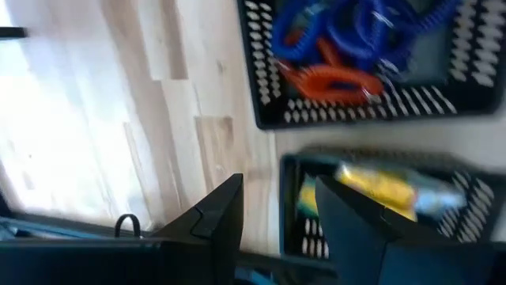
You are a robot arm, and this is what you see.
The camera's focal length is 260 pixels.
1. Are the gripper fingertips closer than 4.4 inches to the yellow oblong packet near (379, 186)? (yes/no)
No
